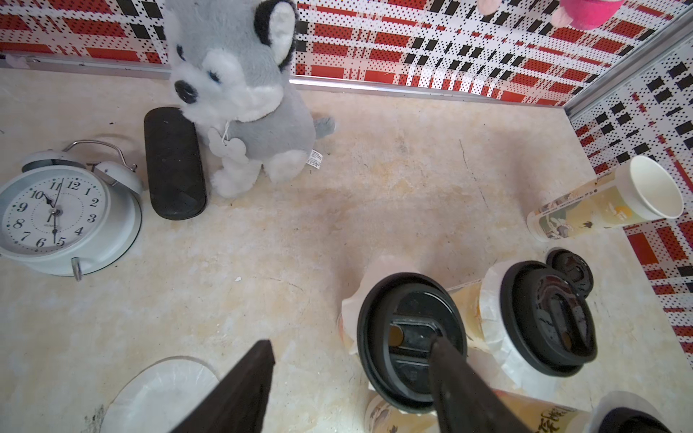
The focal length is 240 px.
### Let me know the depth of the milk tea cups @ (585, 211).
38.1 cm.

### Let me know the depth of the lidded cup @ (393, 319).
17.1 cm.

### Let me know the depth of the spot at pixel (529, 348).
19.5 cm.

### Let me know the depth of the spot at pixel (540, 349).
19.2 cm.

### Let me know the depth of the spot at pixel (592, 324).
20.8 cm.

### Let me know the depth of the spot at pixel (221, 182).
33.0 cm.

